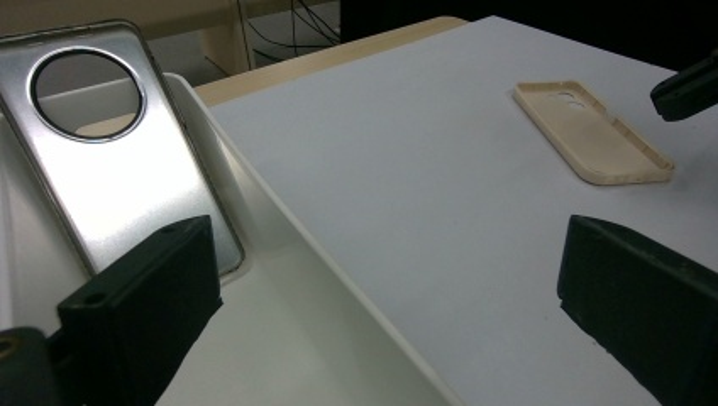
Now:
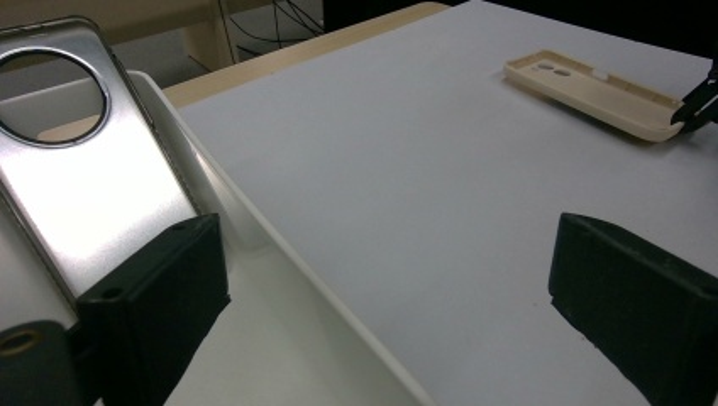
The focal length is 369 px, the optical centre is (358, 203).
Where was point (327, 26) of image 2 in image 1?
[344, 34]
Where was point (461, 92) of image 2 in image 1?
[475, 107]
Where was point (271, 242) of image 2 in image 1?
[299, 241]
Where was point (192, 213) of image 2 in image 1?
[215, 211]
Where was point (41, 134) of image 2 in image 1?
[80, 129]
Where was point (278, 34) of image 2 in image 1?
[294, 40]
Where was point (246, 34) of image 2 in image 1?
[263, 39]
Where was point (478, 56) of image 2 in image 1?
[493, 73]
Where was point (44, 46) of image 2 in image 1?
[89, 46]
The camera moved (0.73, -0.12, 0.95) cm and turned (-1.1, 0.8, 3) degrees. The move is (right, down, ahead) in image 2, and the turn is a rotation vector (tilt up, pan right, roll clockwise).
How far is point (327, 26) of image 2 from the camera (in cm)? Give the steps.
Same point in image 1: (344, 34)
Lens distortion: small
Corrected for the turn = (344, 34) rotated by (1.1, -0.8, -3) degrees = (330, 26)
Parallax in x = 330 - 327 = 3 px, too small to triangulate
Depth by eye: about 150.8 cm
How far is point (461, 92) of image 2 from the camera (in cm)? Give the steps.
Same point in image 1: (475, 107)
Lens distortion: small
Corrected for the turn = (475, 107) rotated by (1.1, -0.8, -3) degrees = (465, 94)
Parallax in x = 465 - 461 = 4 px, too small to triangulate
Depth by eye: about 39.2 cm
